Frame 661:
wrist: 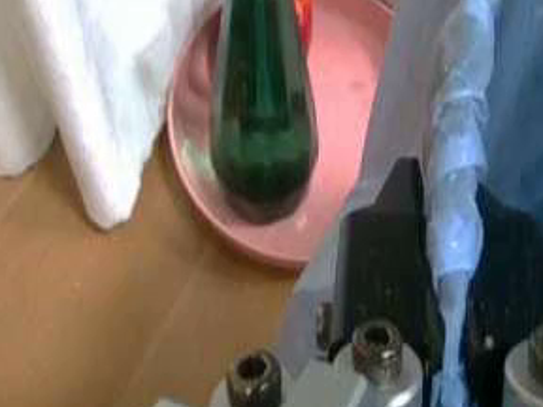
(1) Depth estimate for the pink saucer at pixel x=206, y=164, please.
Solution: About 47.6cm
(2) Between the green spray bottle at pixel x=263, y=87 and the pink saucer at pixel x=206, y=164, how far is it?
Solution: About 9.8cm
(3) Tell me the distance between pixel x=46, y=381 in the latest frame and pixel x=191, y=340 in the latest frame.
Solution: About 9.4cm
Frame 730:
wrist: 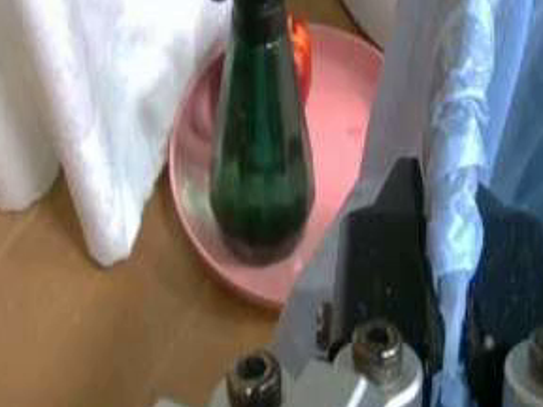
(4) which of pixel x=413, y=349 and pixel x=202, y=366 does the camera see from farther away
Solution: Pixel x=202, y=366
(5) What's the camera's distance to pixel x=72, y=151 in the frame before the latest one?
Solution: About 42.0cm
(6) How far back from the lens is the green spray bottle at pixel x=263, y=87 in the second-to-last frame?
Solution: About 39.4cm
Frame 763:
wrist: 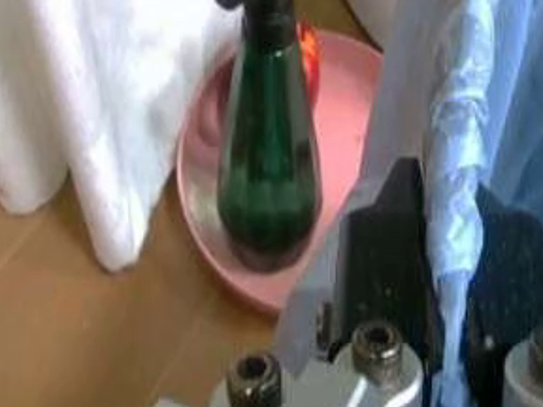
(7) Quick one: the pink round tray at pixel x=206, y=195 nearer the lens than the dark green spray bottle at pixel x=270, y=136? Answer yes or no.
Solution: No
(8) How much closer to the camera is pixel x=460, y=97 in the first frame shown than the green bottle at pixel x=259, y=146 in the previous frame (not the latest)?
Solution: 30.7cm
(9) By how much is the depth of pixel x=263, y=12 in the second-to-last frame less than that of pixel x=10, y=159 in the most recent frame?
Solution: 11.5cm
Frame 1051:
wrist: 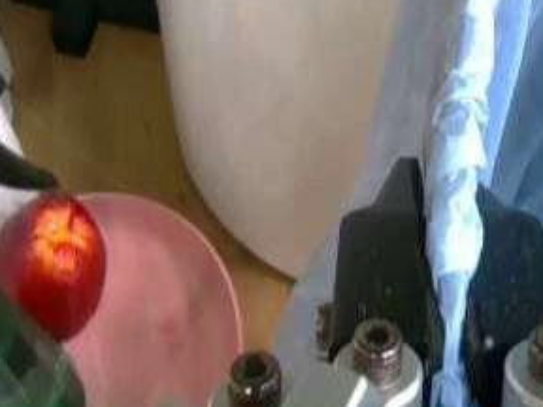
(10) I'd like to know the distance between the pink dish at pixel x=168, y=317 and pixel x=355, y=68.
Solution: About 22.5cm
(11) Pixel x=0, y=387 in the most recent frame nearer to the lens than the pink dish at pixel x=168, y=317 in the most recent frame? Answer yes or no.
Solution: Yes
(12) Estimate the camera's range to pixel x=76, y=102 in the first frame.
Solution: About 39.4cm
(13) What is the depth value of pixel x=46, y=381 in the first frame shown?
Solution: About 43.5cm
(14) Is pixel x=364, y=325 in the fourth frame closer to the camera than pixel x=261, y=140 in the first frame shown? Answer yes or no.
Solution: Yes
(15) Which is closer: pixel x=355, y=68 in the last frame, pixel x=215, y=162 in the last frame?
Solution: Pixel x=355, y=68 in the last frame
